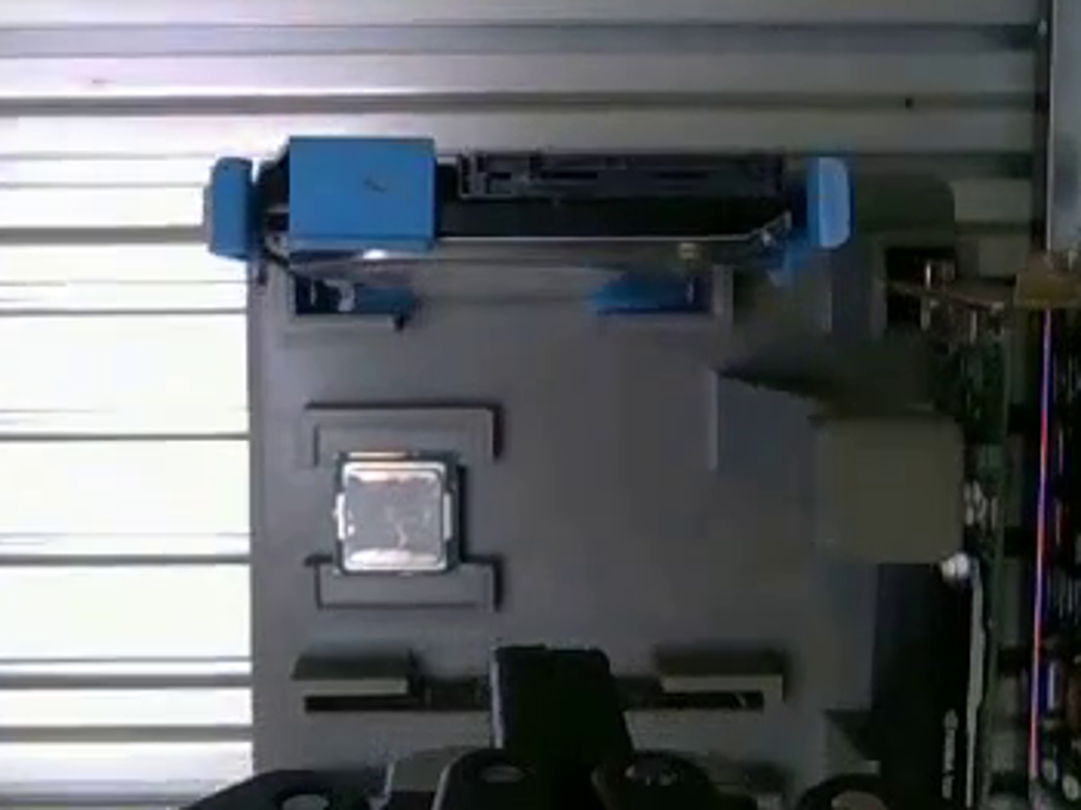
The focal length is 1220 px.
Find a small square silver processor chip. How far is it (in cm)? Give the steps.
Location: (395, 497)
Endpoints: (337, 515), (454, 515)
Size in pixels = 454 − 337 = 117 px
Real size ≈ 3.5 cm
Depth = focal length × real size / size in pixels = 1220 × 3.5 / 117 = 36.5 cm
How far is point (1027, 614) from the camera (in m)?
0.387
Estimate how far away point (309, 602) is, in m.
0.371
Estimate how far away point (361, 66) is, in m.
0.374
